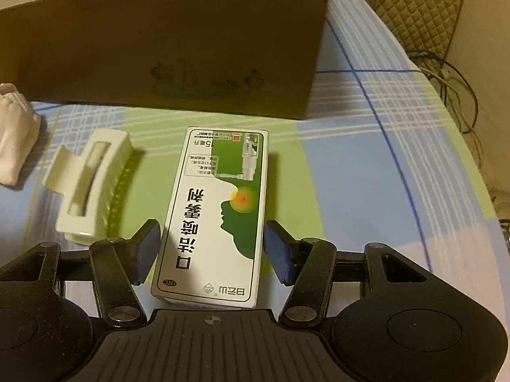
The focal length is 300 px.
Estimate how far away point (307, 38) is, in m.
0.170
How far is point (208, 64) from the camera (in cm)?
20.6
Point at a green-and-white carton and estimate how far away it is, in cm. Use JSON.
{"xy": [211, 242], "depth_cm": 13.8}
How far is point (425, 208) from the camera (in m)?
0.181
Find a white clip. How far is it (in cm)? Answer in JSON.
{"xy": [86, 180], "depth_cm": 19.6}
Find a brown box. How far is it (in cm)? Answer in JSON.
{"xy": [198, 11], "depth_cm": 16.9}
